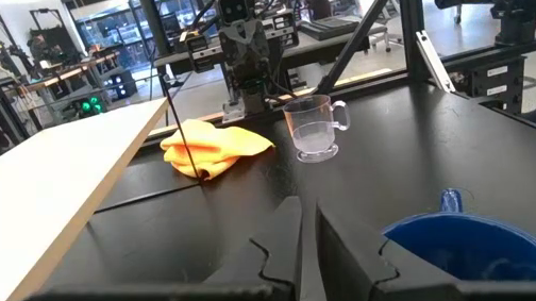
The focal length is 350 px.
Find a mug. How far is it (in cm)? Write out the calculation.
Position in the image: (308, 112)
Opposite edges: (311, 95), (329, 158)
Size in pixels = √((329 - 311)² + (158 - 95)²) = 66 px
Actual size ≈ 10.3 cm
Depth = focal length · actual size / size in pixels = 350 · 10.3 / 66 = 54.6 cm
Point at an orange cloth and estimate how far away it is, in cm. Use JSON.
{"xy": [218, 145], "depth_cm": 58.4}
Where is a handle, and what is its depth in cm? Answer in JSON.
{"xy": [339, 103], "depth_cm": 50.3}
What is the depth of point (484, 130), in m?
0.483
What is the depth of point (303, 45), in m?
1.208
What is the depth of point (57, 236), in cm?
20.0
